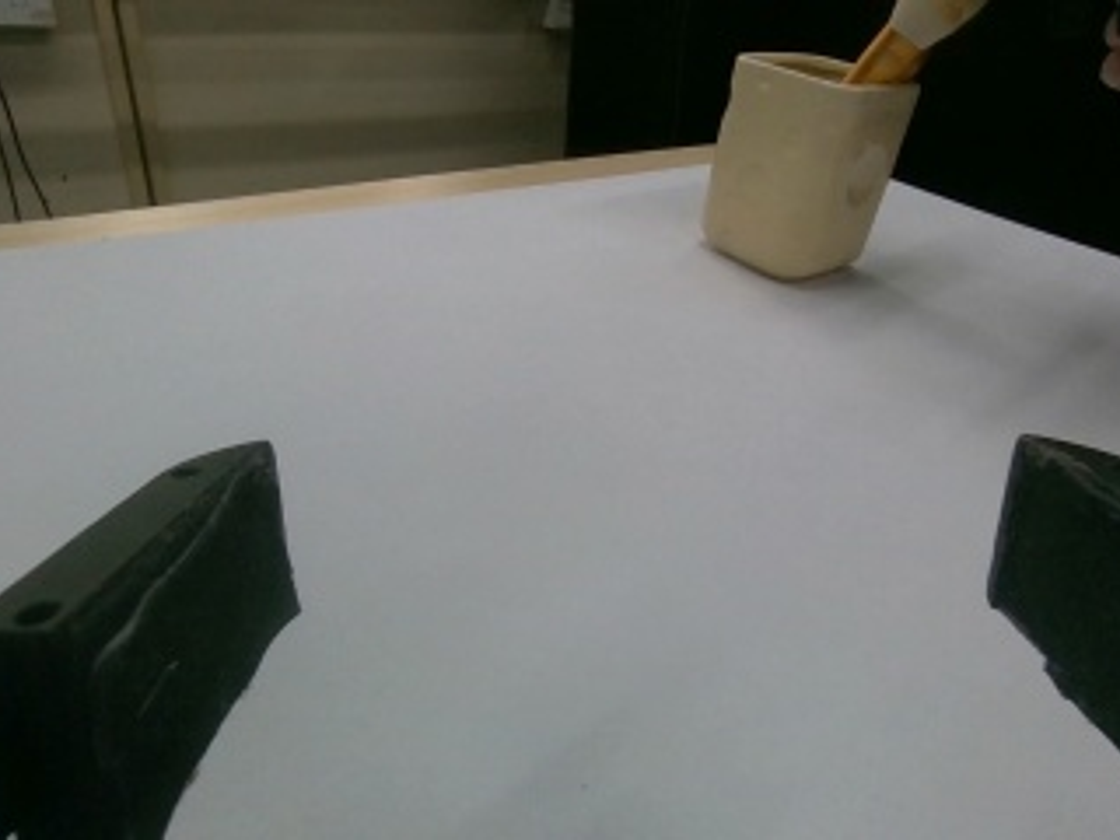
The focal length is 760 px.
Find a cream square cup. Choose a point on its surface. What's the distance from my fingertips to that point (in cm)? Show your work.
Where the fingertips would meet: at (629, 471), depth ≈ 11.4 cm
Cream square cup: at (813, 131), depth ≈ 39.0 cm
Forward = object depth - fingertip depth = 39.0 - 11.4 = 27.6 cm
Right of the fingertips ≈ 11.8 cm
Down from the fingertips ≈ -15.7 cm
Distance = √(forward² + right² + down²) = √(27.6² + 11.8² + (-15.7)²) = 33.9 cm
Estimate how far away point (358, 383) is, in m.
0.301
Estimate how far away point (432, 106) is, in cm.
164.5
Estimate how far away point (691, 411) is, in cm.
31.3
